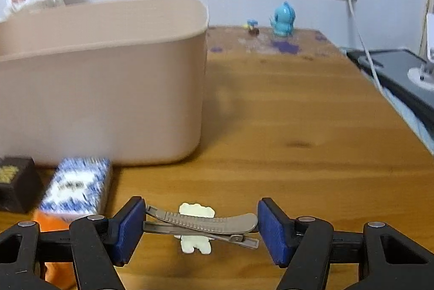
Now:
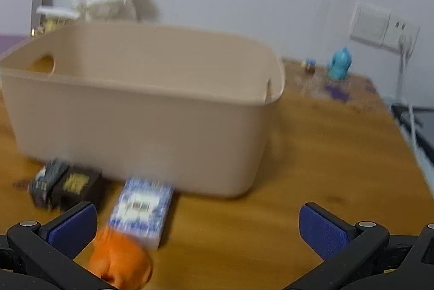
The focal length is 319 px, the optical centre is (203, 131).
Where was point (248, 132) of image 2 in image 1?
[174, 76]
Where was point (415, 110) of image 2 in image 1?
[372, 53]
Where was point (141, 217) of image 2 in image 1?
[75, 195]
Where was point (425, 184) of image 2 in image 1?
[397, 115]
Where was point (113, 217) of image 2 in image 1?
[46, 201]
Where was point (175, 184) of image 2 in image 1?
[111, 155]
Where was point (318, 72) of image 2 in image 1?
[262, 31]
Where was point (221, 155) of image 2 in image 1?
[150, 109]
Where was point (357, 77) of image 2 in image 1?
[304, 30]
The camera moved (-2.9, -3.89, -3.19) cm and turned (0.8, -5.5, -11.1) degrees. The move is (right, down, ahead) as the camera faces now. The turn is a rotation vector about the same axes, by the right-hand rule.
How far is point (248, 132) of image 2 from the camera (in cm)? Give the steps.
Match in image 1: (174, 76)
Lens distortion: small
With the camera's turn undone = (174, 76) rotated by (-0.8, 5.5, 11.1) degrees = (215, 79)
Disparity in y = 79 − 132 = -53 px
Pixels from centre = 79 − 131 = -52 px
Depth = (focal length × move down − pixels from centre × move ahead) ÷ disparity = (319 × (-3.89) − (-52) × (-3.19)) ÷ (-53) = (-1240.91 − 165.88) ÷ (-53) = -1406.79 ÷ (-53) = 26.5 cm
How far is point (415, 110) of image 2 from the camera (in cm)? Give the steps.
Match in image 1: (372, 53)
Lens distortion: too large to triangulate
Depth ≈ 64.5 cm
